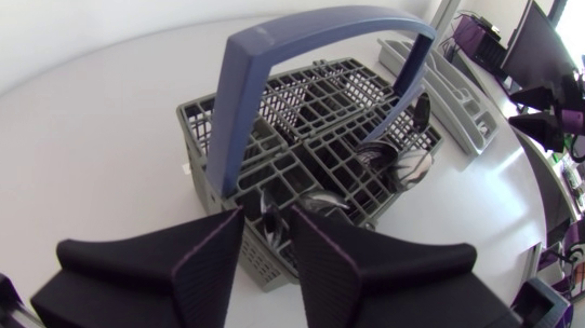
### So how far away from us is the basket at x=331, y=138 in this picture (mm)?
187 mm.

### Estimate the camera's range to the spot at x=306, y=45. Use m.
0.086 m.

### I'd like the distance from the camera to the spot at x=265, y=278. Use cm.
18.1 cm.

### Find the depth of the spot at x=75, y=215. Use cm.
19.3 cm.

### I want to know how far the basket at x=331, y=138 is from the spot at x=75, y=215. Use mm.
286 mm.

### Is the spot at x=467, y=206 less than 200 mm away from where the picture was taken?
No.

